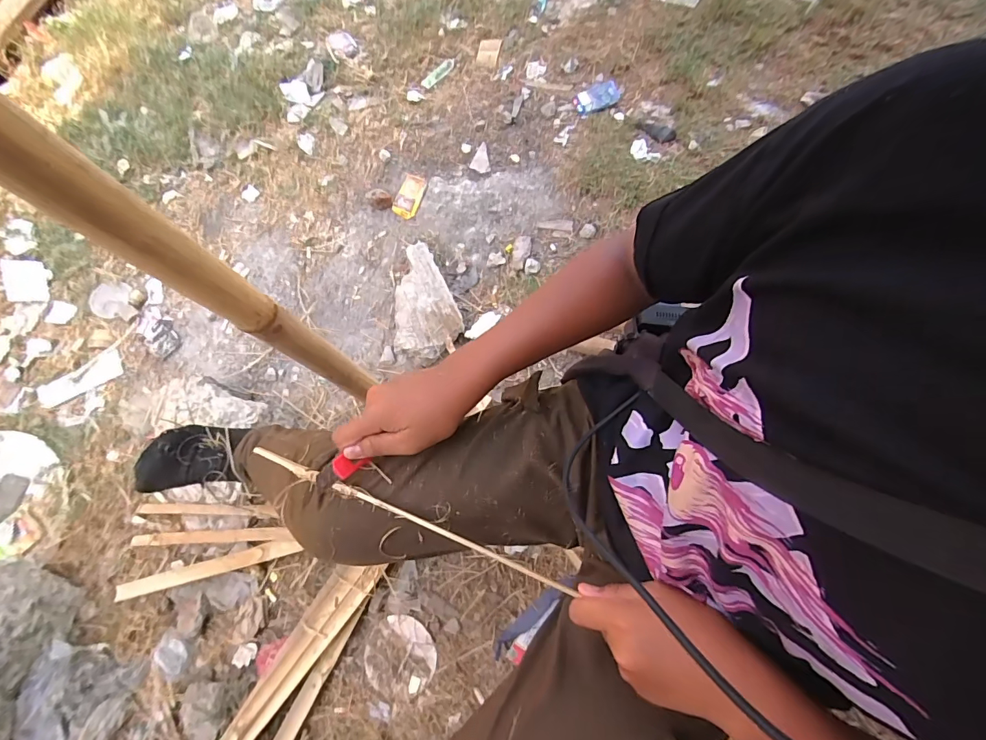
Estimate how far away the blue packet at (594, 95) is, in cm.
107.5
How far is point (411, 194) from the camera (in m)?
1.047
